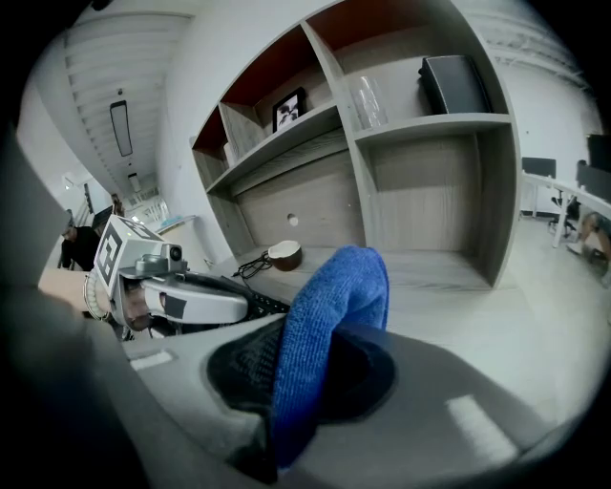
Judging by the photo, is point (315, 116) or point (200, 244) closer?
point (315, 116)

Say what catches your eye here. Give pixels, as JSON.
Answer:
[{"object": "framed pic", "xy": [289, 107]}, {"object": "clear glass", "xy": [371, 101]}, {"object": "dark box", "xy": [457, 83]}]

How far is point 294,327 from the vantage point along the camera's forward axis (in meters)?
0.07

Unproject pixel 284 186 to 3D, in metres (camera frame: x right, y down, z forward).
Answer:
(-0.079, -0.201, 0.478)

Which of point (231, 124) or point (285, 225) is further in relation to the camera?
point (285, 225)

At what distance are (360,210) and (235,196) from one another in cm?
58.1

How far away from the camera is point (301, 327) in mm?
69

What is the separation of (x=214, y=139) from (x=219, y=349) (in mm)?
751

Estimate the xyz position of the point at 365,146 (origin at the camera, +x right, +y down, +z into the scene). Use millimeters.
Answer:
(120, -201, 250)

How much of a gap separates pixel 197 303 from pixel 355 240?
406 millimetres

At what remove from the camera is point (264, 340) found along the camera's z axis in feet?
0.23

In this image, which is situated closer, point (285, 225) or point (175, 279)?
point (175, 279)

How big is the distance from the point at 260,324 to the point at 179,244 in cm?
135.3

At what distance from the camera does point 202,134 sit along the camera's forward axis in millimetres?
397

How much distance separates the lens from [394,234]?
1.146ft

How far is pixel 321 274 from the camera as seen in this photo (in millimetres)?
92

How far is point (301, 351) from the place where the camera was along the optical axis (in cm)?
6.7

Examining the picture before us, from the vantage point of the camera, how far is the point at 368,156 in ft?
0.90
